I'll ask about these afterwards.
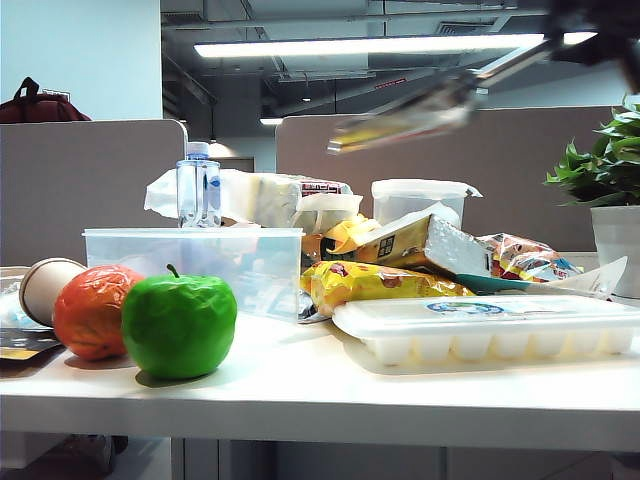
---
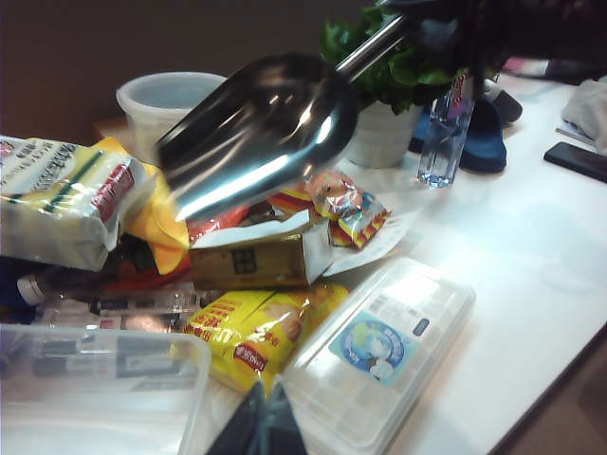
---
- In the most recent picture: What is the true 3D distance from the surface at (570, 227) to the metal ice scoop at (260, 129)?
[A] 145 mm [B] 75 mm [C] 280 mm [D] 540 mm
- D
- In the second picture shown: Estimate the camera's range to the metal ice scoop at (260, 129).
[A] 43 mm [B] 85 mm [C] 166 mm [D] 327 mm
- D
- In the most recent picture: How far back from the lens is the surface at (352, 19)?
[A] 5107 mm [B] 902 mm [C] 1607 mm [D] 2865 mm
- B
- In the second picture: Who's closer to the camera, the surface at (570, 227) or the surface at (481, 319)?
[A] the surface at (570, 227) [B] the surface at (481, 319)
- B
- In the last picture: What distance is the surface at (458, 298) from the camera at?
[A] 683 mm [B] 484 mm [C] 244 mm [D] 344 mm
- B
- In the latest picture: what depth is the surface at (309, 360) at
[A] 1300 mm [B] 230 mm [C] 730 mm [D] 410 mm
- D
